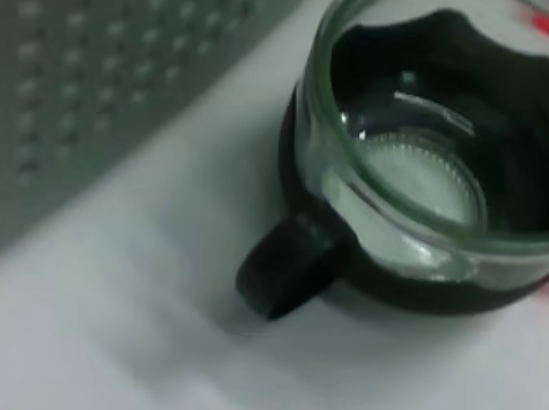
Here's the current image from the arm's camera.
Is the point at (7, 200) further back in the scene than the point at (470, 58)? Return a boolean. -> False
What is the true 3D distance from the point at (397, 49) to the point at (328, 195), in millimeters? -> 47 mm
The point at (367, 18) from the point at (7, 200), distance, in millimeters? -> 88 mm
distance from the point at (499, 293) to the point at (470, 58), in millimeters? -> 57 mm
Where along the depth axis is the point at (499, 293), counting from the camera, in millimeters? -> 229 mm
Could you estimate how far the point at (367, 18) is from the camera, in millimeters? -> 238 mm
